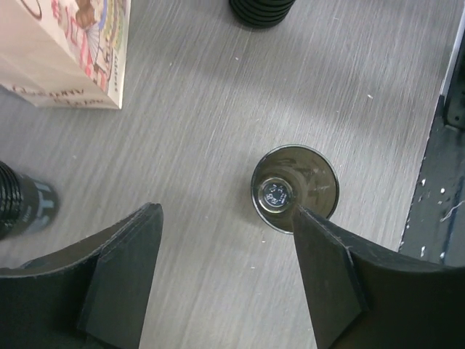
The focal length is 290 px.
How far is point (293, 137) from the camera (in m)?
0.385
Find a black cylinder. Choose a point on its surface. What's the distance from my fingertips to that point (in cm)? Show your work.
Where the fingertips would meet: pixel (226, 211), depth ≈ 14.9 cm
Black cylinder: pixel (256, 14), depth ≈ 36.3 cm
Forward = object depth - fingertip depth = 36.3 - 14.9 = 21.4 cm
Right of the fingertips ≈ 3.3 cm
Down from the fingertips ≈ -22.6 cm
Distance = sqrt(forward^2 + right^2 + down^2) = sqrt(21.4^2 + 3.3^2 + (-22.6)^2) = 31.3 cm
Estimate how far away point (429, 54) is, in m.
0.416
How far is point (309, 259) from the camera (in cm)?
11.7
